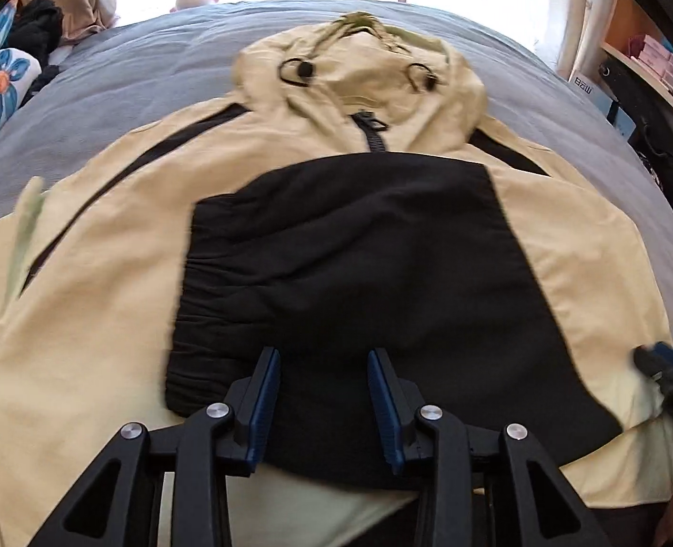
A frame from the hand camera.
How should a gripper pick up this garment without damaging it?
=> Pinch a fabric fold gently
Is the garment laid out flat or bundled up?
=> Laid out flat
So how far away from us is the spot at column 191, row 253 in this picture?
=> 13 cm.
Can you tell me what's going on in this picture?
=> A two-jawed black gripper with blue pads hovers over a pale yellow and black hooded jacket spread out on a grey-blue bed covering.
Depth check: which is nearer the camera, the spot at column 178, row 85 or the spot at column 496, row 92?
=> The spot at column 178, row 85.
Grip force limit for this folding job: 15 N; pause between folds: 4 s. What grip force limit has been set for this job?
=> 15 N
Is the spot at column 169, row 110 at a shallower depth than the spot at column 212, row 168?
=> Nope.
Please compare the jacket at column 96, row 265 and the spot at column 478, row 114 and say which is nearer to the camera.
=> The jacket at column 96, row 265.
